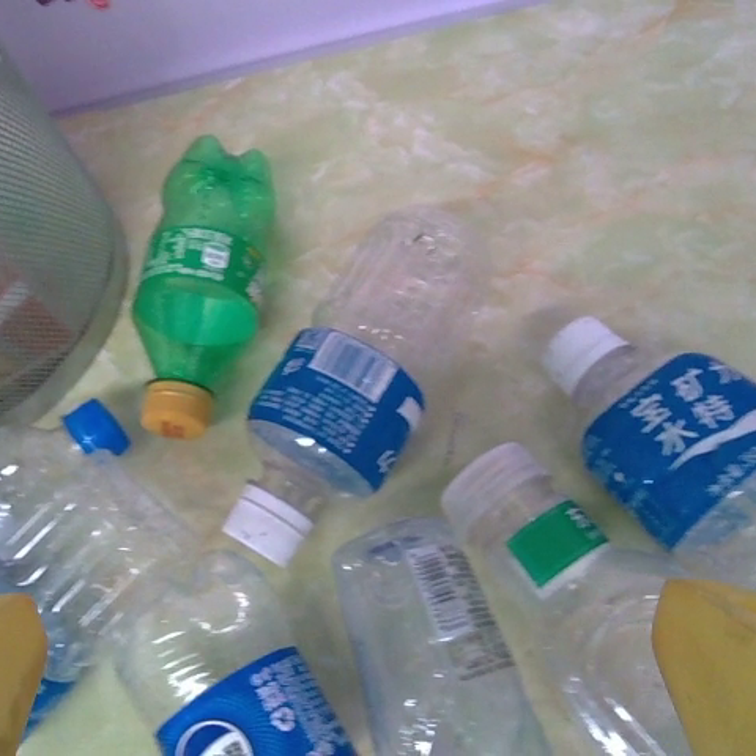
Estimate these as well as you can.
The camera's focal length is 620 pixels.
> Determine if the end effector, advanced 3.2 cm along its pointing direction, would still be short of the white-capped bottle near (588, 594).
Yes
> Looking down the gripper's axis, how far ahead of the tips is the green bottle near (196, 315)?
Roughly 19.8 cm
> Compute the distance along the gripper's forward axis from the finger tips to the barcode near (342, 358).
Roughly 14.9 cm
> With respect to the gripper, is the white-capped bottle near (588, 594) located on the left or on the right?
Right
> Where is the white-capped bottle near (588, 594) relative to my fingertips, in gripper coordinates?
Right 7.7 cm, down 6.9 cm, forward 7.6 cm
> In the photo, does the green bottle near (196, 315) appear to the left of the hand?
Yes
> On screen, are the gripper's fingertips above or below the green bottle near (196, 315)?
Below
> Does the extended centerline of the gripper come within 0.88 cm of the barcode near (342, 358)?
No
